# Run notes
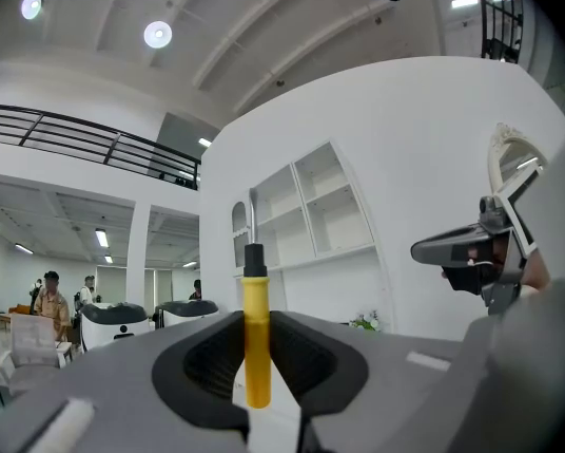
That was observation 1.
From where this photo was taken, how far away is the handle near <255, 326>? About 0.096 m
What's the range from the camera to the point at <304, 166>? About 1.063 m
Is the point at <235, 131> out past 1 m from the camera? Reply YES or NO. YES
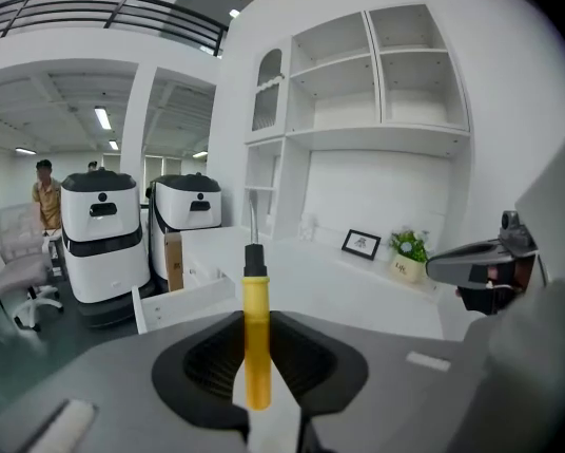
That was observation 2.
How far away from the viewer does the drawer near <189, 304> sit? About 0.368 m
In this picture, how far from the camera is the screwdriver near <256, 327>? About 0.096 m
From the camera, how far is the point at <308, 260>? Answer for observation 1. About 0.836 m
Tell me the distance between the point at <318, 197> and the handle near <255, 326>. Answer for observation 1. About 0.840 m
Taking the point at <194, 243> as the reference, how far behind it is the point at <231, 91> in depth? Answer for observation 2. About 0.794 m
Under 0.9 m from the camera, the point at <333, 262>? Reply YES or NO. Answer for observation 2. YES
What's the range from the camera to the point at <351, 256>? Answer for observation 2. About 0.691 m
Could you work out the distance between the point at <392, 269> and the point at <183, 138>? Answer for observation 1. About 4.815 m
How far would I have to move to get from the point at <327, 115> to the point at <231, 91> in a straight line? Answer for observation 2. About 1.297 m
